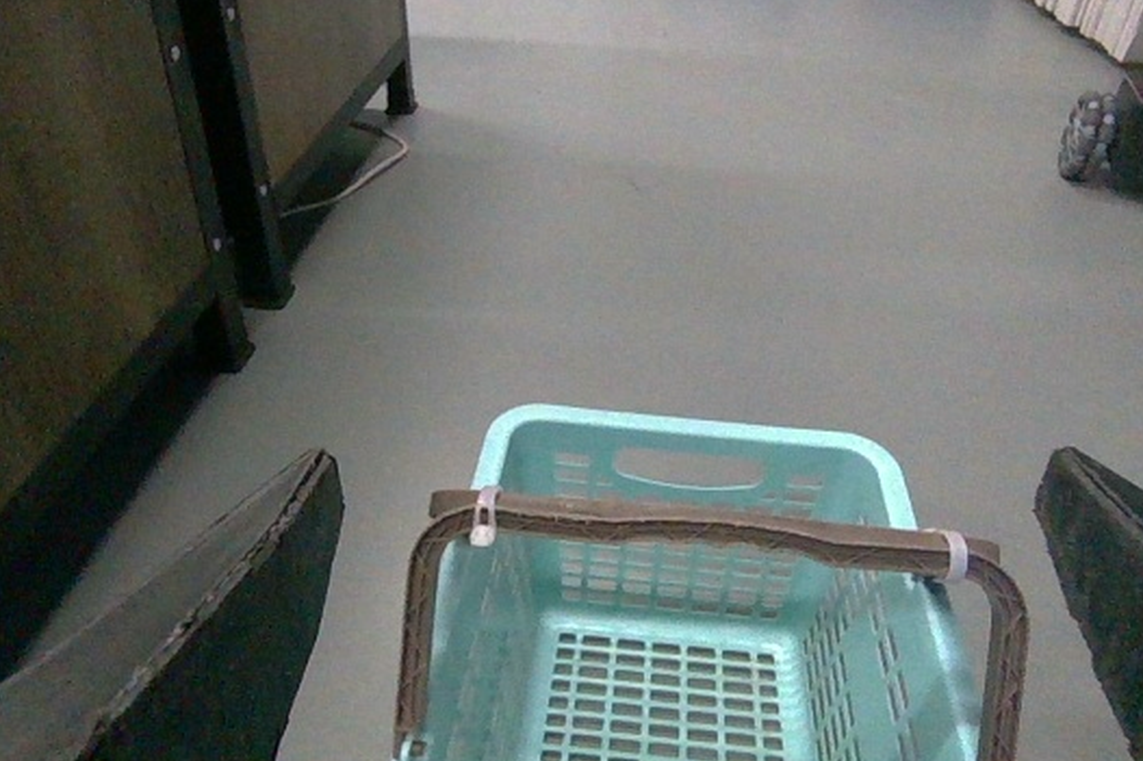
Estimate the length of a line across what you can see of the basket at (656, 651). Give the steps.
Real span ~ 28.4 cm
Edge pixels: (406, 613), (1022, 613)
Span in pixels = 1022 - 406 = 616 px
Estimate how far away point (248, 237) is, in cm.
103.5
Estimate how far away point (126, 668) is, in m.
0.066
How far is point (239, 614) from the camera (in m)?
0.076
